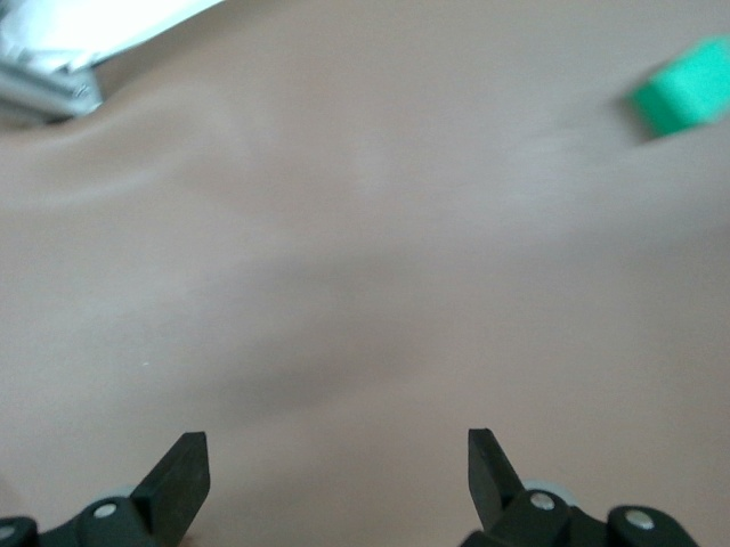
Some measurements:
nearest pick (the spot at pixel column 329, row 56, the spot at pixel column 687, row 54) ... The spot at pixel column 687, row 54.
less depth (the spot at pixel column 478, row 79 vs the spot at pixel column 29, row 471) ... The spot at pixel column 478, row 79.
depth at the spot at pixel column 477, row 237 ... 40.4 cm.
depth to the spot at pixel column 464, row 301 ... 41.2 cm.
